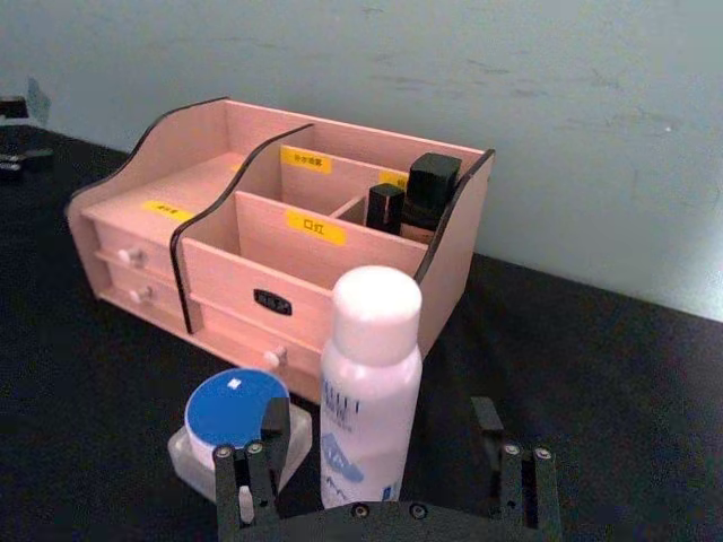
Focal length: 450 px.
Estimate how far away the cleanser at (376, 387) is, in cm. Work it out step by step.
Actual size ≈ 4.1 cm
Edge pixels: (320, 386), (419, 388)
Apparent size = sqrt((419 - 320)^2 + (388 - 386)^2) = 99 px
Distance from the camera = focal length * actual size / apparent size = 450 * 4.1 / 99 = 18.6 cm
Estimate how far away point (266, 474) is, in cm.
12.7
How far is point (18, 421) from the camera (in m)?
0.285
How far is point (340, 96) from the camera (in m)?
0.487
